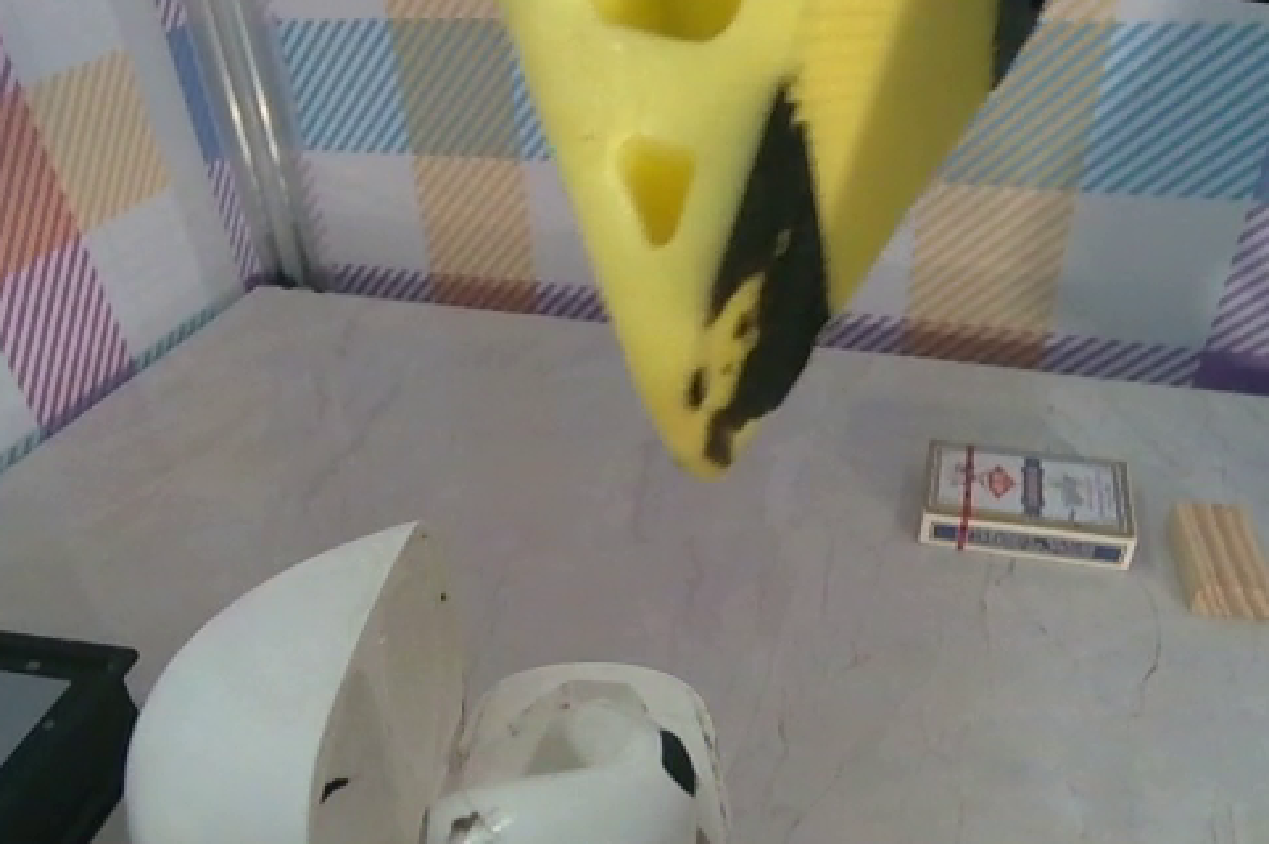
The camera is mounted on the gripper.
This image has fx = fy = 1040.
Along the horizontal axis of the image, is the small card box at (1017, 502) left or right of the lid?

Right

From where the camera sits, is the small card box at (1017, 502) farther or closer than the lid?

Farther

is the lid down or up from the small card box at (1017, 502) in the frame

Down

